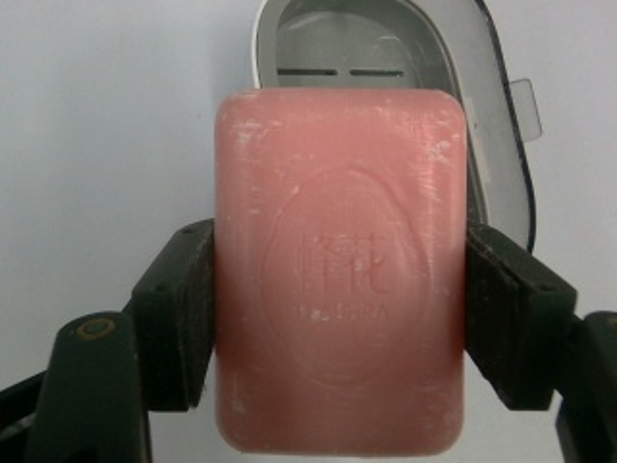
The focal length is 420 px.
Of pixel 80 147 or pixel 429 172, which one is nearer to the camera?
pixel 429 172

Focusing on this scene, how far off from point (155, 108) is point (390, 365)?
0.495ft

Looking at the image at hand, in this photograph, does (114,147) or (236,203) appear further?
(114,147)

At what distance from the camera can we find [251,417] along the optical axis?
7.8 cm

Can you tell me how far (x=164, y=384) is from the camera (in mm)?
67

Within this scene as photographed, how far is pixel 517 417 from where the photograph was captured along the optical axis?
0.187 meters

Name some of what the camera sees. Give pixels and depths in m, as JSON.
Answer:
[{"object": "slotted box", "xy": [373, 47], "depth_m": 0.169}, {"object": "soap", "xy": [340, 276], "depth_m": 0.076}]

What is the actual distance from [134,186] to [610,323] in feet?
0.542

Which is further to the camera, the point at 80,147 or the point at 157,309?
the point at 80,147

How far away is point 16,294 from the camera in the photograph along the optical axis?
0.538 ft

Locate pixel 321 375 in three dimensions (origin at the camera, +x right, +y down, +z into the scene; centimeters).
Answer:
(0.2, 2.6, 7.7)

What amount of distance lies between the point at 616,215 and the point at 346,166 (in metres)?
0.190

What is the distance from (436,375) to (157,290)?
0.171 ft

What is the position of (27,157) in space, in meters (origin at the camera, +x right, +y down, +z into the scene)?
(-0.116, -0.031, 0.169)

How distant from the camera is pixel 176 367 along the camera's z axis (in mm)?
66

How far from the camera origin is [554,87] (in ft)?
0.676

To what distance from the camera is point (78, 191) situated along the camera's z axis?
0.561 ft

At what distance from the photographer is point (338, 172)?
0.251 ft
